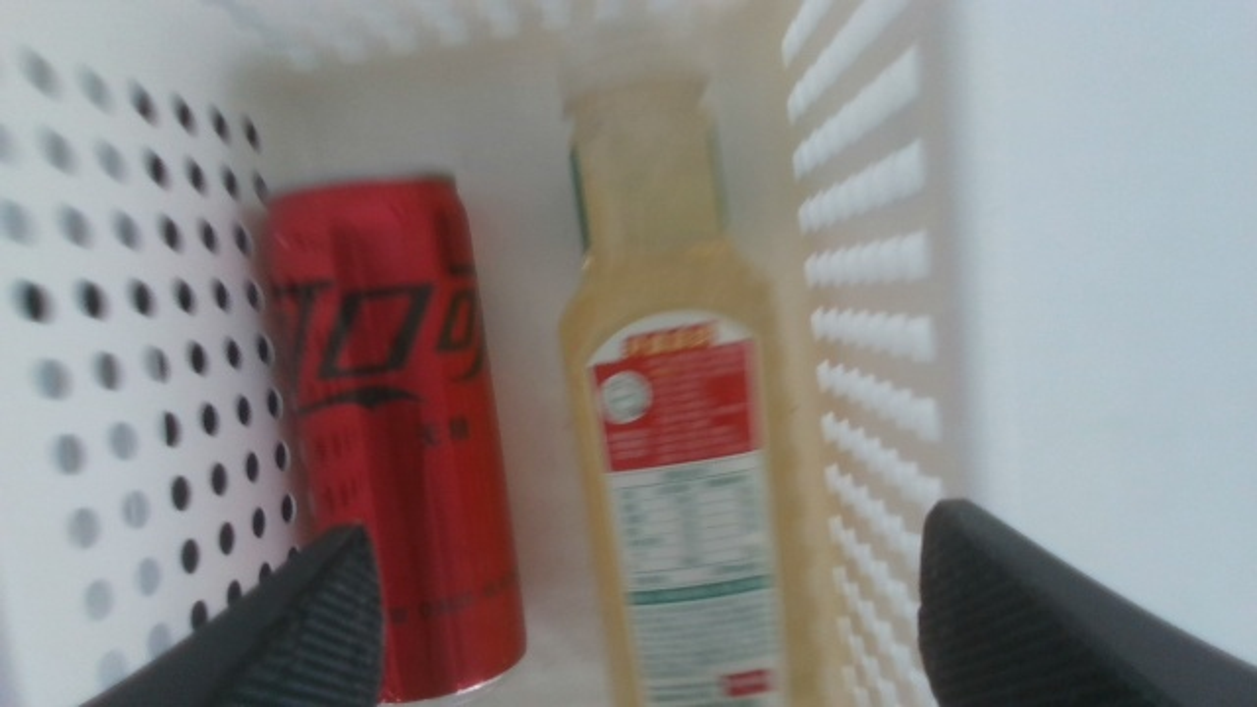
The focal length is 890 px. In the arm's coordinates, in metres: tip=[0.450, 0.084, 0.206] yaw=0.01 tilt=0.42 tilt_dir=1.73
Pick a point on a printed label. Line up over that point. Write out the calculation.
Printed label: pixel (688, 433)
Going straight down, the gripper lands at: (680, 487)
Gap right in the picture ≈ 0.003 m
Gap up in the picture ≈ 0.013 m
Picture right, in the arm's axes = (cos(yaw), sin(yaw)) = (cos(0.01), sin(0.01)) = (1.000, 0.010)
Picture up, in the arm's axes = (-sin(yaw), cos(yaw)) = (-0.010, 1.000)
Move = gap right × picture right + gap up × picture up = 0.003 × (1.000, 0.010) + 0.013 × (-0.010, 1.000) = (0.003, 0.013) m
New position = tip + move = (0.450, 0.084) + (0.003, 0.013) = (0.453, 0.097) m
Distance to move = √(0.003² + 0.013²) = 0.013 m
Lined up to begin with (within 0.02 m)? 0.013 < 0.02, so yes
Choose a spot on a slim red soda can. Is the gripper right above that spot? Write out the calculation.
Slim red soda can: pixel (403, 421)
Going straight down, the gripper lands at: (680, 487)
Gap right in the picture ≈ -0.069 m
Gap up in the picture ≈ 0.019 m
Picture right, in the arm's axes = (cos(yaw), sin(yaw)) = (cos(0.01), sin(0.01)) = (1.000, 0.010)
Picture up, in the arm's axes = (-sin(yaw), cos(yaw)) = (-0.010, 1.000)
Move = gap right × picture right + gap up × picture up = -0.069 × (1.000, 0.010) + 0.019 × (-0.010, 1.000) = (-0.069, 0.018) m
New position = tip + move = (0.450, 0.084) + (-0.069, 0.018) = (0.381, 0.102) m
Distance to move = √((-0.069)² + 0.018²) = 0.071 m
Lined up (within 0.02 m)? 0.071 ≥ 0.02, so no
